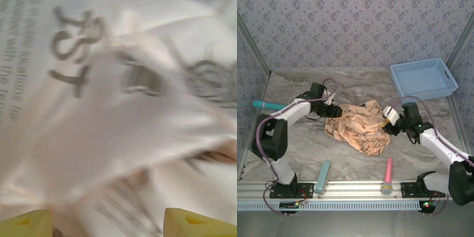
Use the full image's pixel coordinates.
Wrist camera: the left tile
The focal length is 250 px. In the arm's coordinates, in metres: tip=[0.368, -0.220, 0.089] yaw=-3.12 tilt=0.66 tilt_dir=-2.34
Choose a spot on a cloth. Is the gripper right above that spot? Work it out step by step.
Cloth: at (106, 102)
Where the gripper would land: (49, 184)
Error right in the picture ~ 0.018 m
Error up in the picture ~ 0.048 m
Picture right, in the arm's axes = (cos(yaw), sin(yaw)) = (cos(-3.12), sin(-3.12)) = (-1.000, -0.022)
Picture up, in the arm's axes = (-sin(yaw), cos(yaw)) = (0.022, -1.000)
Move = error right * picture right + error up * picture up = 0.018 * (-1.000, -0.022) + 0.048 * (0.022, -1.000) = (-0.017, -0.048) m
Target = tip + move = (0.368, -0.220) + (-0.017, -0.048) = (0.351, -0.268) m
Length of the move = sqrt((-0.017)**2 + (-0.048)**2) = 0.051 m
Lined up (within 0.02 m)? 0.051 >= 0.02, so no
